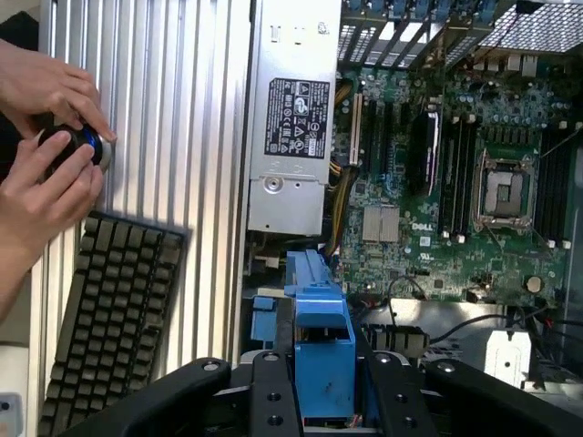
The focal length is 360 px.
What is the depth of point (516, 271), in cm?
46.1
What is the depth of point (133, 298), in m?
0.440
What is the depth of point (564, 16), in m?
0.328
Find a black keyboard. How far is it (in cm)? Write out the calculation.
Position in the image: (126, 264)
Opposite edges: (63, 322), (156, 346)
Size in pixels = sqrt((156 - 63)^2 + (346 - 322)^2) = 96 px
True size ≈ 11.9 cm
Depth = focal length * true size / size in pixels = 360 * 11.9 / 96 = 44.6 cm
